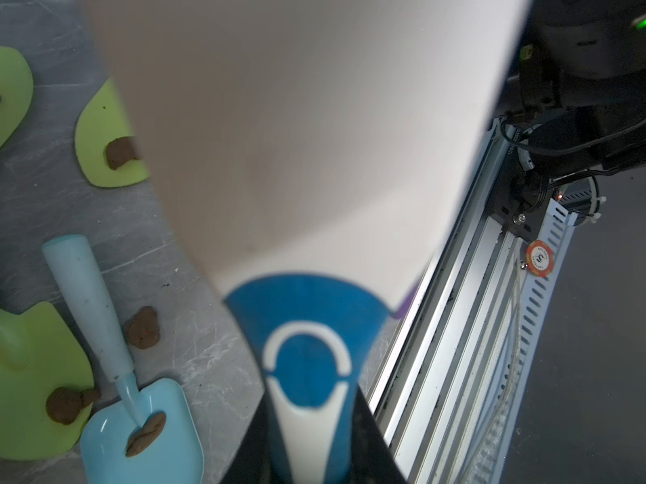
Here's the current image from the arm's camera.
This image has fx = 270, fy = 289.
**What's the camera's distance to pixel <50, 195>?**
20.6 cm, roughly.

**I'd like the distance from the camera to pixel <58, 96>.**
Approximately 21.6 cm.

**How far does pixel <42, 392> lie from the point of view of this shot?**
I'd say 18.8 cm.

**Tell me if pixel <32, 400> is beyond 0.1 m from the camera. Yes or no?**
yes

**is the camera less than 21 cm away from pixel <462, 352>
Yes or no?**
no

